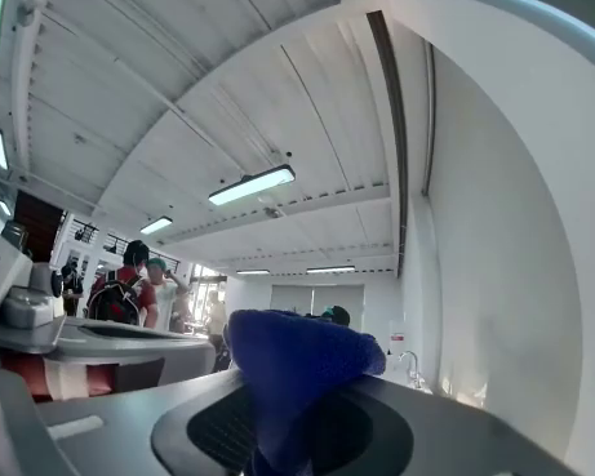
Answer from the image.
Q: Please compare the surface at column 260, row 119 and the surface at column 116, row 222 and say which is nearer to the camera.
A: surface at column 260, row 119
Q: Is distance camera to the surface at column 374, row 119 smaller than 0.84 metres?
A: No.
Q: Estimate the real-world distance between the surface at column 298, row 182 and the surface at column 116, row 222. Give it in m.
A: 4.16
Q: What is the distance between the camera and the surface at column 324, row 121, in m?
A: 1.67
